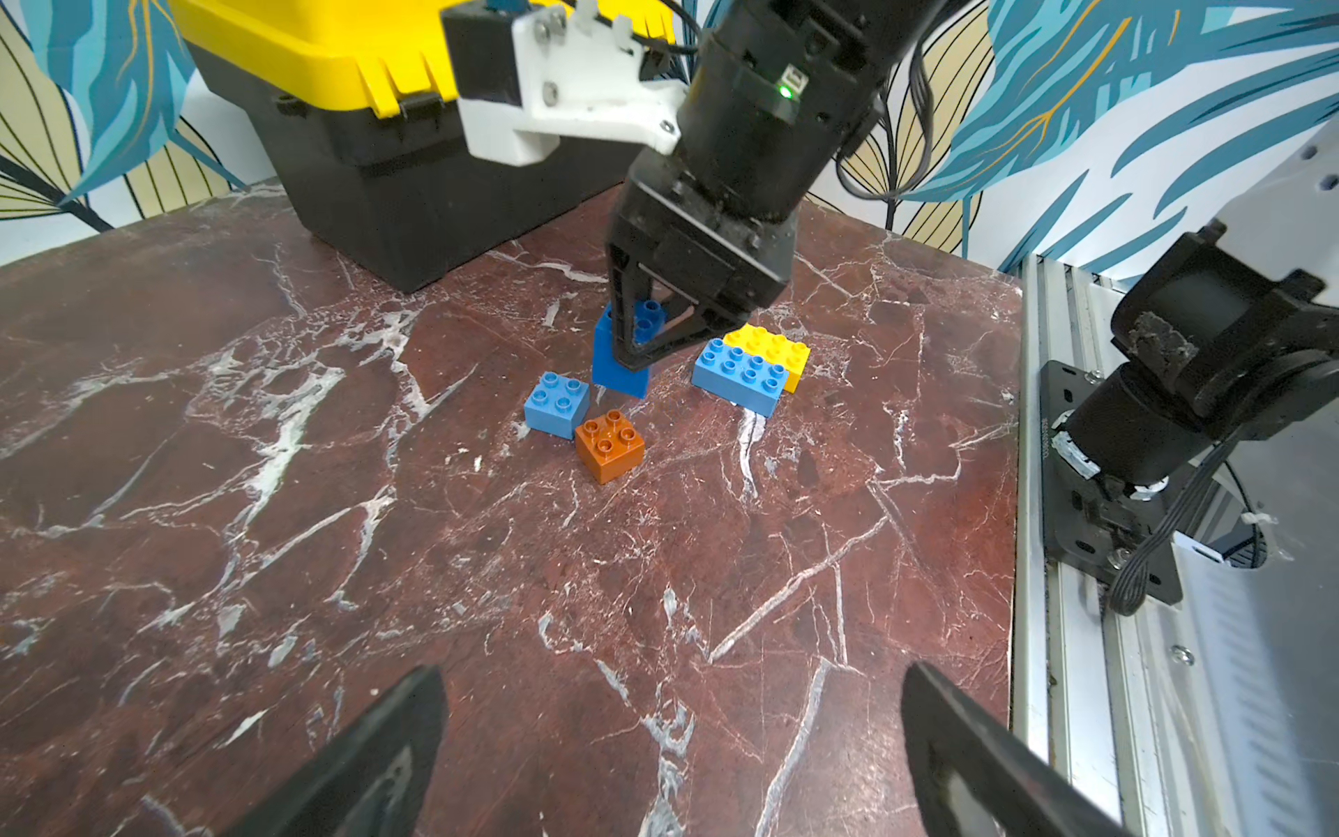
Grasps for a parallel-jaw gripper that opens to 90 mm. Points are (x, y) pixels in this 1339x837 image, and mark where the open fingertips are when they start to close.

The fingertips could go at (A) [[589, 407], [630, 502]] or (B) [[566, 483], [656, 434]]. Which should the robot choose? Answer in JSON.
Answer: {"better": "B", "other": "blocked"}

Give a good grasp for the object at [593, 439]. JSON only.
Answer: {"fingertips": [[570, 470], [643, 432]]}

